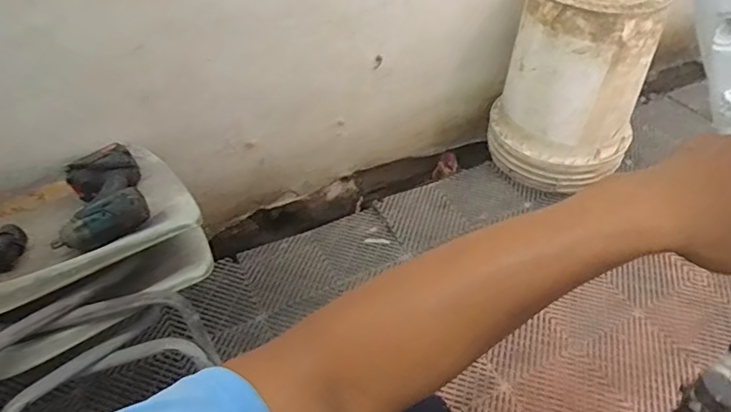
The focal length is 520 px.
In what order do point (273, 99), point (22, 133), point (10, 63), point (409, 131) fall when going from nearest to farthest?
1. point (10, 63)
2. point (22, 133)
3. point (273, 99)
4. point (409, 131)

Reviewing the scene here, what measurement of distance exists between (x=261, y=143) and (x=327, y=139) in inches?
7.71

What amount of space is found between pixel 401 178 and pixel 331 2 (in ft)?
2.190

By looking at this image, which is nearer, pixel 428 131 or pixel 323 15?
pixel 323 15

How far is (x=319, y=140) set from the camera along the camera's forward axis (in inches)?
55.74

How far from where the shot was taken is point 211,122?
123.6cm

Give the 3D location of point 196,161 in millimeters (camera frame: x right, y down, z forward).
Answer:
(-413, -108, 1270)

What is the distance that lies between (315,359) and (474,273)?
116 mm

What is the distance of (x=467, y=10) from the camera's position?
1.371m

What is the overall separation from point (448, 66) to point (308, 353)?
124.6cm

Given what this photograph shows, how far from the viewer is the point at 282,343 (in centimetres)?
34.3

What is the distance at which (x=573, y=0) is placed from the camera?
3.998 ft

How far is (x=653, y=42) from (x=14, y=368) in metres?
1.444

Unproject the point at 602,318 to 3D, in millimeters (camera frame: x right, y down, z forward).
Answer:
(555, 262, 1219)

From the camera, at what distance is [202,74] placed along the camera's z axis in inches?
45.73

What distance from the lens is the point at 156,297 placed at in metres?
0.798

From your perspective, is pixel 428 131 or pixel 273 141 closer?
pixel 273 141

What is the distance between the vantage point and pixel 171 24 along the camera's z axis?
1040mm

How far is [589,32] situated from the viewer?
1.223 metres

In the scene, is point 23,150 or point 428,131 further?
point 428,131

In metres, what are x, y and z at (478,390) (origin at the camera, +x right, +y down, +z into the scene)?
(0.238, 0.389, 1.099)

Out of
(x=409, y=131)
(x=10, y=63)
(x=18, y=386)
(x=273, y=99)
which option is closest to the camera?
(x=18, y=386)

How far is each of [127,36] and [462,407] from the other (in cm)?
99.5
